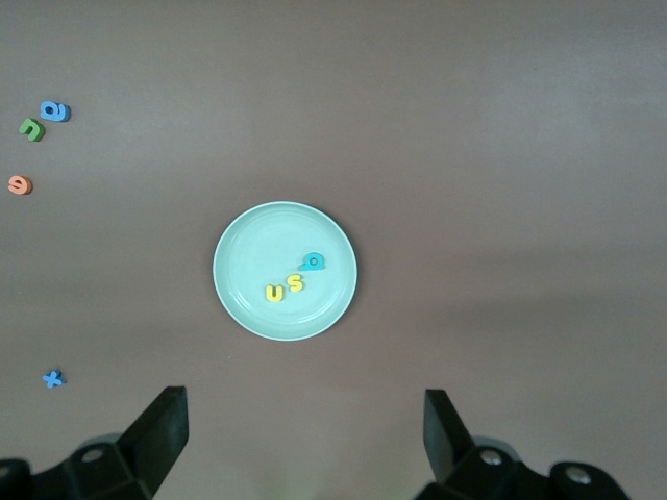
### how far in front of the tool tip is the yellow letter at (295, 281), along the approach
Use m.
0.410 m

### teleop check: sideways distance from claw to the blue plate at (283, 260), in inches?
left: 2.3 in

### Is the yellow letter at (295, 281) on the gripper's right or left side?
left

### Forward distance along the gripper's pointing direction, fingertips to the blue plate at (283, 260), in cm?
41.3 cm

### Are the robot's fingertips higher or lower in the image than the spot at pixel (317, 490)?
higher

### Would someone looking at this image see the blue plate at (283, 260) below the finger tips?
no

